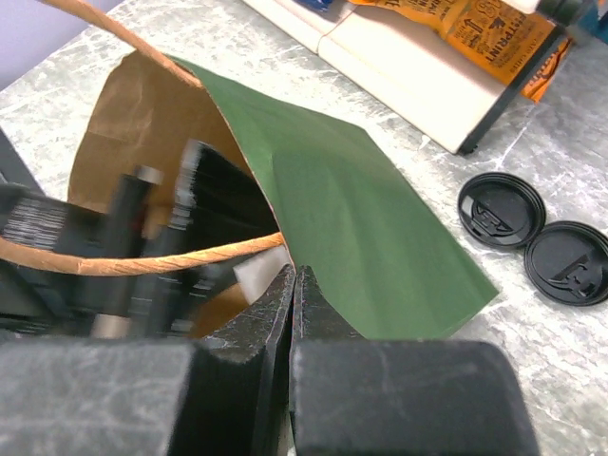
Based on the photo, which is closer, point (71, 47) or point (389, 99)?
point (389, 99)

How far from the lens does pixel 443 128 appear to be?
0.439 metres

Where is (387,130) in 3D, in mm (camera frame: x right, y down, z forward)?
(96, -121, 472)

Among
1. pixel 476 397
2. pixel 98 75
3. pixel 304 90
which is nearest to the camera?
pixel 476 397

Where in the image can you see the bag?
(361, 237)

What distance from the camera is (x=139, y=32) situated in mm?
565

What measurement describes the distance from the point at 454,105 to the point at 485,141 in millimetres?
59

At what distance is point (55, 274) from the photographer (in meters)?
0.143

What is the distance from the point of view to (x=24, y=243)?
14.3cm

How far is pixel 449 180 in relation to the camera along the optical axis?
1.457ft

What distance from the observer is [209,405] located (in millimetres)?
38

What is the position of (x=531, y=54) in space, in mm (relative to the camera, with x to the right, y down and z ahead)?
(246, -191, 411)

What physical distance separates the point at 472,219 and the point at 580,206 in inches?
4.85

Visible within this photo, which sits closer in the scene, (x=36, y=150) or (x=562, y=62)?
(x=562, y=62)

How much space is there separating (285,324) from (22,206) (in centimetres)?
13.1

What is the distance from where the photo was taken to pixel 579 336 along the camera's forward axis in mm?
380

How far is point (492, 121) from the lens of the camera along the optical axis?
16.13 inches

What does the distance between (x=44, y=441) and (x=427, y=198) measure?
0.444m
